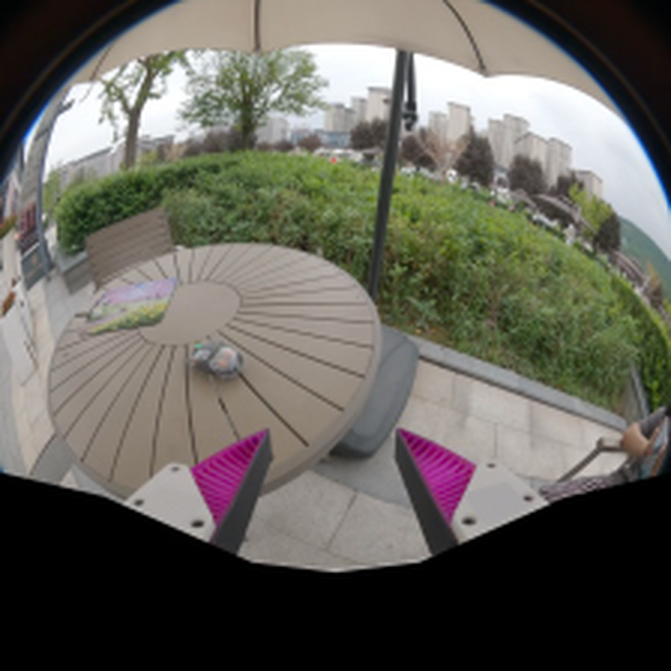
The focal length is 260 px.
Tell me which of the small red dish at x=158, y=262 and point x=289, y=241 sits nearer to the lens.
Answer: No small red dish visible
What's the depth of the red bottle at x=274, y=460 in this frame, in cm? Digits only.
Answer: Not in the image
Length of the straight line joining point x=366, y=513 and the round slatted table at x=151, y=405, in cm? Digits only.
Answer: 104.6
